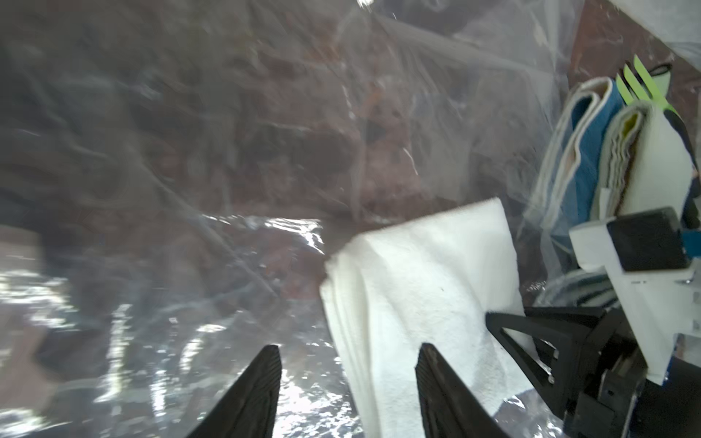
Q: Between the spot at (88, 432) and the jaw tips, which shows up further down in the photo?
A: the spot at (88, 432)
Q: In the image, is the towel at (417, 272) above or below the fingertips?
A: above
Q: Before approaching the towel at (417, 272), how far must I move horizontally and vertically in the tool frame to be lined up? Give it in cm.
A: 5.7 to the right, 4.4 down
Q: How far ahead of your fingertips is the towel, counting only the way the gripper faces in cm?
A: 10.1
